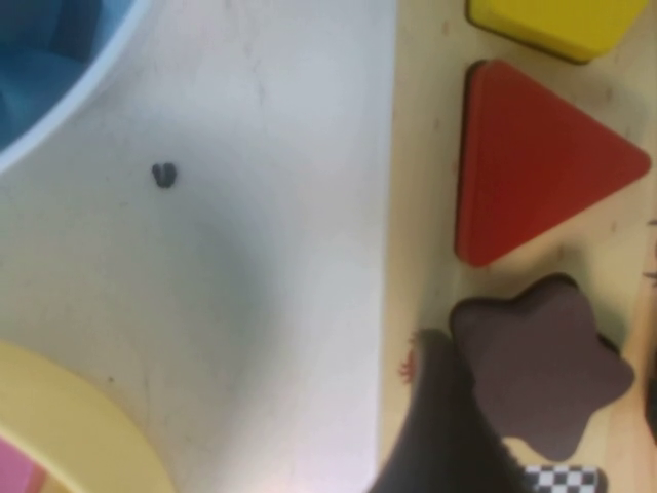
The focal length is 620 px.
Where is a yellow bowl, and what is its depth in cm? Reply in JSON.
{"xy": [58, 420], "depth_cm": 9.3}
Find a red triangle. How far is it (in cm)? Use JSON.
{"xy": [539, 161], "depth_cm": 11.0}
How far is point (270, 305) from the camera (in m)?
0.13
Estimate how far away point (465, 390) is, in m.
0.09
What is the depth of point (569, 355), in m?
0.12
